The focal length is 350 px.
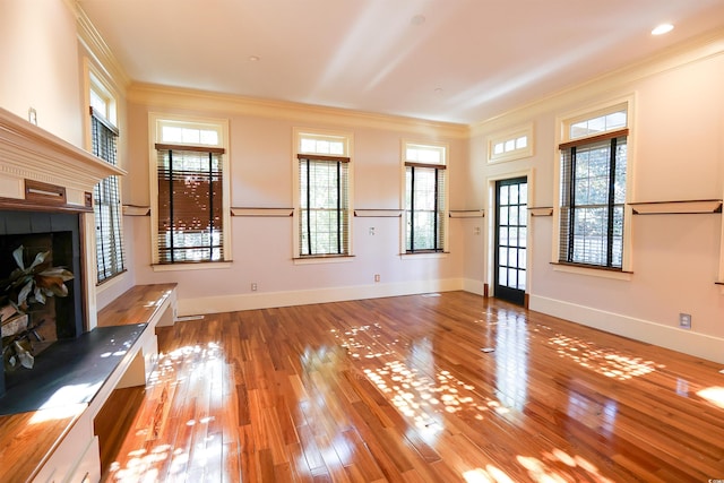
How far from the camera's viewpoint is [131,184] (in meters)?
4.30

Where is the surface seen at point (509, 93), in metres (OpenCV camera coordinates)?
(1.93, -1.94, 4.53)

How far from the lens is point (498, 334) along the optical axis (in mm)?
3867

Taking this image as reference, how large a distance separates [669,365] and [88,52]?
18.9 feet

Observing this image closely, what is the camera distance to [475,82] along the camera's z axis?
418cm

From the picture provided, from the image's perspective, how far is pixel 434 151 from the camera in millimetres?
6090

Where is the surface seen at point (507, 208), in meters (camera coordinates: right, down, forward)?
(2.31, -0.52, 5.50)

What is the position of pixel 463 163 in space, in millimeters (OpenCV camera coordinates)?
(1813, -1397, 6203)

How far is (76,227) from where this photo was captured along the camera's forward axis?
244cm

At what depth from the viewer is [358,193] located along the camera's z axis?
5.46m

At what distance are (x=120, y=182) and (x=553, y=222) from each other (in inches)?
209

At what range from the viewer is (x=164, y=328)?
4094mm

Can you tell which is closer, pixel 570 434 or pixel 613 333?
pixel 570 434

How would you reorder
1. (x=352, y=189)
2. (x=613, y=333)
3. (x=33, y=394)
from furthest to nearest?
(x=352, y=189), (x=613, y=333), (x=33, y=394)

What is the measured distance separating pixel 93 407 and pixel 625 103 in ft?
17.1

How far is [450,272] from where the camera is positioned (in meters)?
6.23

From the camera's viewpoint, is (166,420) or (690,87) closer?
(166,420)

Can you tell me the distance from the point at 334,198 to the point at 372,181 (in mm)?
692

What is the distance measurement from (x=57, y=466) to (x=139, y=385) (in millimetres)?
1477

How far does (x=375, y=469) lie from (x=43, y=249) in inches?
99.9

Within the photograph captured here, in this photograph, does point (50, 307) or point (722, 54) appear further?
point (722, 54)

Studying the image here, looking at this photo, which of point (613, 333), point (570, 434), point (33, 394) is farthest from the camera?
point (613, 333)

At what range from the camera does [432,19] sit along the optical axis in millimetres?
2877
